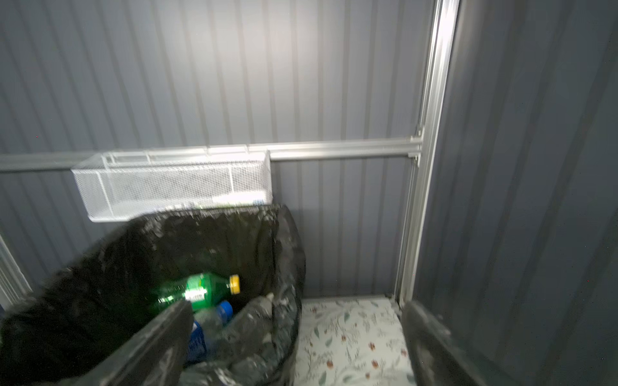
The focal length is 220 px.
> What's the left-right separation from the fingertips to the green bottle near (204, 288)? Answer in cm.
17.3cm to the left.
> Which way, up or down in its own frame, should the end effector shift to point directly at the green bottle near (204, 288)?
Move the gripper down.
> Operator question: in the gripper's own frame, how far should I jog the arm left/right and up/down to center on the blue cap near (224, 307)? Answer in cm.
It's 13.7cm to the left and 28.8cm down in the gripper's frame.
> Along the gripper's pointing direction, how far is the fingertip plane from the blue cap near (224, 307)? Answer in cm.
The blue cap near (224, 307) is 21.1cm ahead.
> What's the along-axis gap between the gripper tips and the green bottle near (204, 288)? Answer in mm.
Estimated 226mm.
